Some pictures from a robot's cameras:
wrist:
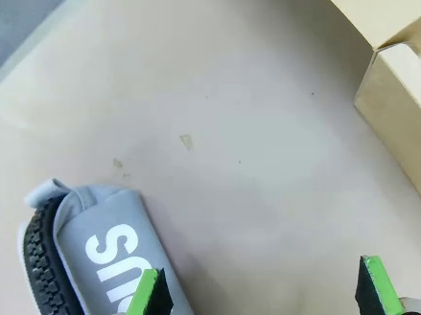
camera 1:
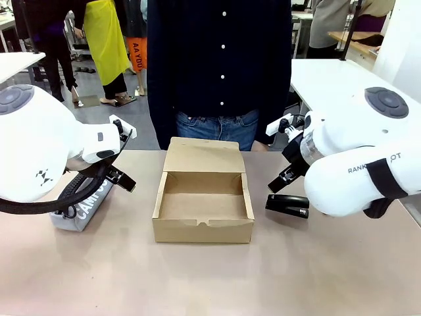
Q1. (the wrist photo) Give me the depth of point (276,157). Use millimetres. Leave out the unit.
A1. 245

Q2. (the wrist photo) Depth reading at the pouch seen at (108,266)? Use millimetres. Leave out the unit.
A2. 220

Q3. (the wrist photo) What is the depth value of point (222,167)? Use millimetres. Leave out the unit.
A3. 254

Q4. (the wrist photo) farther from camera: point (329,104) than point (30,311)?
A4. no

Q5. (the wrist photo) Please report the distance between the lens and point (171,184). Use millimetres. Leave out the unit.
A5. 262

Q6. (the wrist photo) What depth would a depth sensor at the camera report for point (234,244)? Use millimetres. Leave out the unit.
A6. 243

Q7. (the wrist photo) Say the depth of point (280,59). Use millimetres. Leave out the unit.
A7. 256

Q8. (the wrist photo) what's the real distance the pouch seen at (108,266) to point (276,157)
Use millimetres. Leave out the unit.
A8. 140

